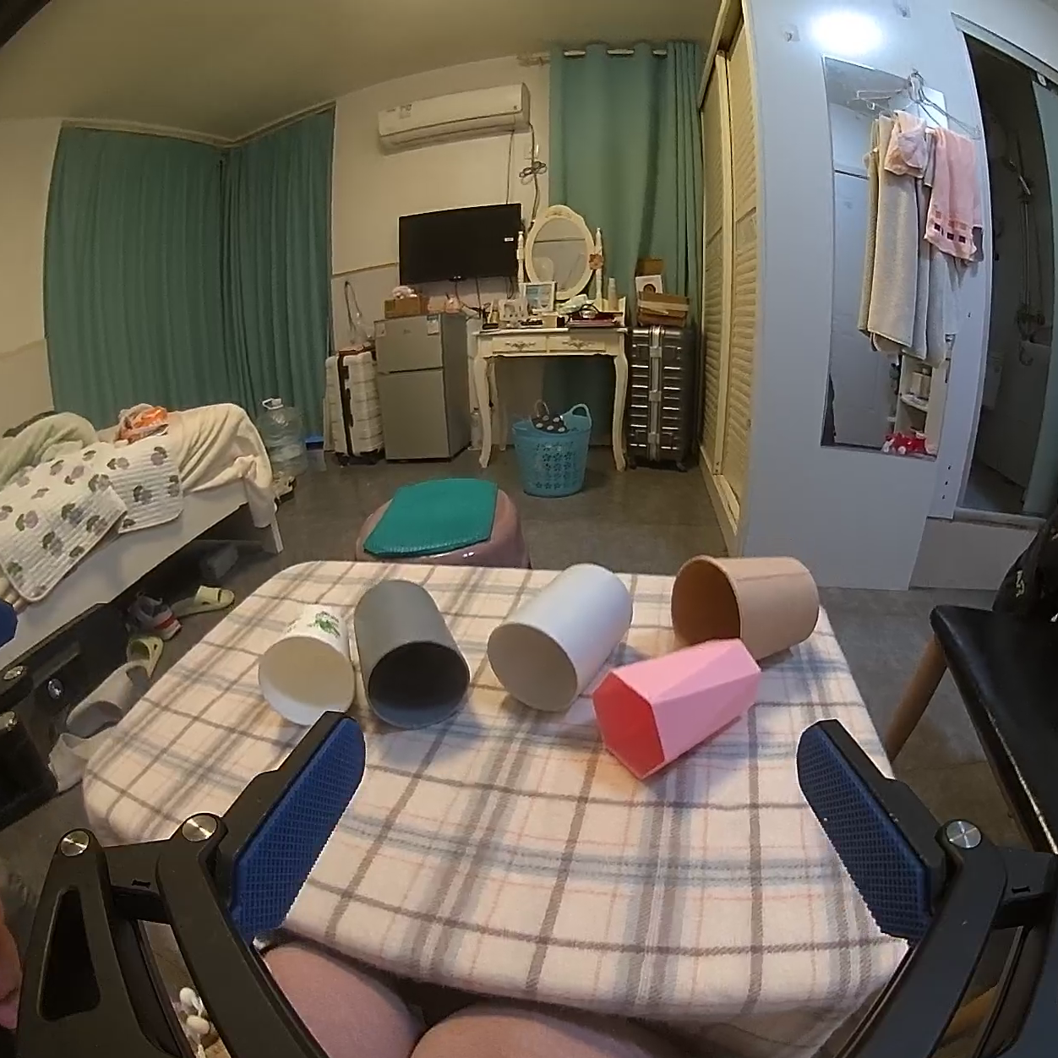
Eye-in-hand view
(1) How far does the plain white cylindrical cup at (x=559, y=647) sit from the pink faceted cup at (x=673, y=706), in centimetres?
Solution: 8.2 centimetres
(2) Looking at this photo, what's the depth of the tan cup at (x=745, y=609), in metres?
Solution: 0.334 metres
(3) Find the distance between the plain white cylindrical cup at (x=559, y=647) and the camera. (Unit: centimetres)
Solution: 31.8 centimetres
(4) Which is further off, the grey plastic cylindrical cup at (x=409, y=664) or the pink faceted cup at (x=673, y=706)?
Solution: the grey plastic cylindrical cup
